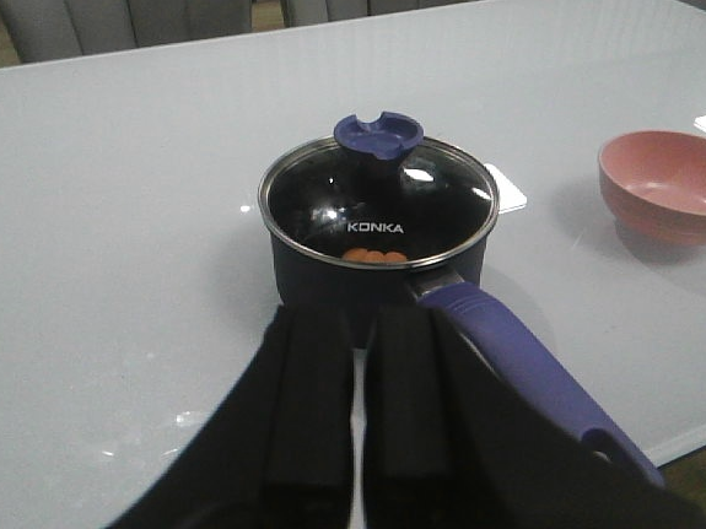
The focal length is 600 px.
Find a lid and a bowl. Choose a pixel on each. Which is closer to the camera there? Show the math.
Lid: at (350, 200), depth ≈ 42.7 cm
Bowl: at (674, 185), depth ≈ 55.6 cm
Compare the depths: 42.7 < 55.6
Closer to the camera: lid
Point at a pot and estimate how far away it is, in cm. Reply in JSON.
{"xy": [380, 212], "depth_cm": 40.9}
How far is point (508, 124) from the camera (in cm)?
68.5
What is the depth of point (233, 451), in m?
0.07
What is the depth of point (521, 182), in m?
0.59
